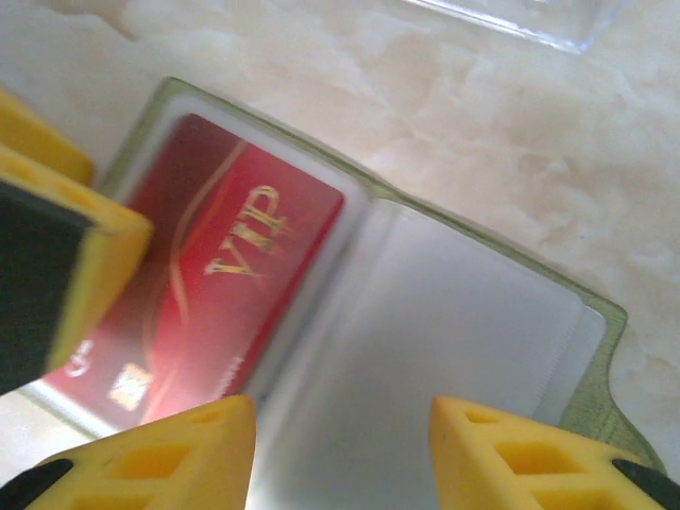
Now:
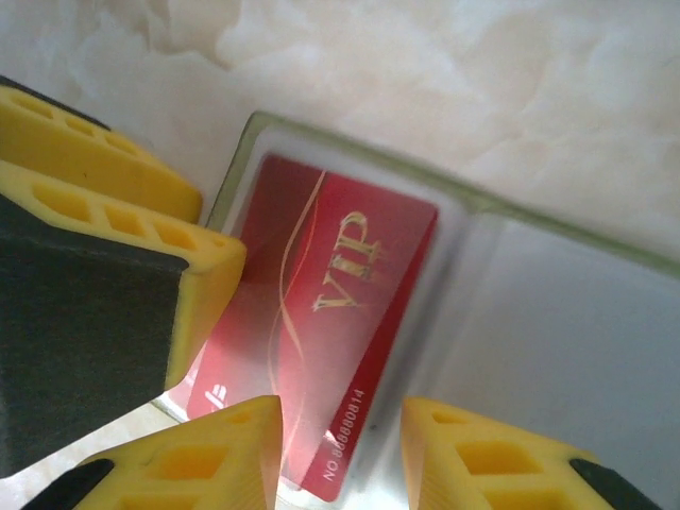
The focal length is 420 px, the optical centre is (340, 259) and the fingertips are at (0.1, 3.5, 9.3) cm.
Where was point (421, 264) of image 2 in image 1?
[323, 242]
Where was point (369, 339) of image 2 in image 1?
[261, 308]
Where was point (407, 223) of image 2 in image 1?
[314, 203]
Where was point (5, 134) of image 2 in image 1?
out of view
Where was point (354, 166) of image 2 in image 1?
[270, 141]
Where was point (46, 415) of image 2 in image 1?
out of view
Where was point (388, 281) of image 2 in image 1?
[288, 255]
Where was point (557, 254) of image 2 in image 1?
[442, 240]
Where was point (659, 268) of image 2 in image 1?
[520, 259]
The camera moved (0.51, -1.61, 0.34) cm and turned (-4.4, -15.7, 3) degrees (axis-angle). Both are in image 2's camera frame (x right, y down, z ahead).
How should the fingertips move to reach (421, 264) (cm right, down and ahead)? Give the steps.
Same point in image 1: (323, 242)
Lens distortion: small
With the camera's turn undone = (323, 242) rotated by (4.4, 15.7, -3) degrees = (438, 206)
Parallax in y = 206 - 264 = -58 px
Pixels from centre = 206 - 259 = -53 px
Depth = (focal length * move down - pixels from centre * move ahead) / parallax = (420 * (-1.61) - (-53) * 0.34) / (-58) = (-676.2 - (-18.02)) / (-58) = -658.18 / (-58) = 11.3 cm
Right of the camera = (x - centre x) * depth / focal length = (421 - 340) * 11.3 / 420 = 2.2 cm
Down from the camera = (y - centre y) * depth / focal length = (264 - 259) * 11.3 / 420 = 0.1 cm
From the fingertips = (right, down, depth) - fingertips = (2.2, 0.1, 11.3) - (0.1, 3.5, 9.3) = (2.1, -3.4, 2.0) cm
Between the fingers? no
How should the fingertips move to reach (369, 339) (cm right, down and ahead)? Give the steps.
Same point in image 1: (261, 308)
Lens distortion: small
With the camera's turn undone = (261, 308) rotated by (4.4, 15.7, -3) degrees = (379, 276)
Parallax in y = 276 - 339 = -63 px
Pixels from centre = 276 - 259 = 17 px
Depth = (focal length * move down - pixels from centre * move ahead) / parallax = (420 * (-1.61) - 17 * 0.34) / (-63) = (-676.2 - 5.78) / (-63) = -681.98 / (-63) = 10.8 cm
Right of the camera = (x - centre x) * depth / focal length = (369 - 340) * 10.8 / 420 = 0.7 cm
Down from the camera = (y - centre y) * depth / focal length = (339 - 259) * 10.8 / 420 = 2.1 cm
From the fingertips = (right, down, depth) - fingertips = (0.7, 2.1, 10.8) - (0.1, 3.5, 9.3) = (0.6, -1.4, 1.5) cm
Between the fingers? no
